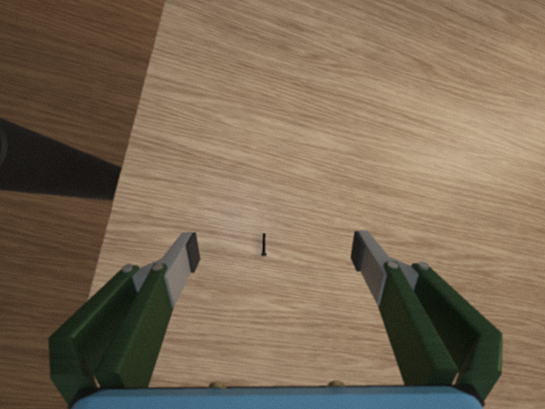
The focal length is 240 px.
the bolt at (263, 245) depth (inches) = 13.0
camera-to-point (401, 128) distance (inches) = 15.0
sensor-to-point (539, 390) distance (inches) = 16.2
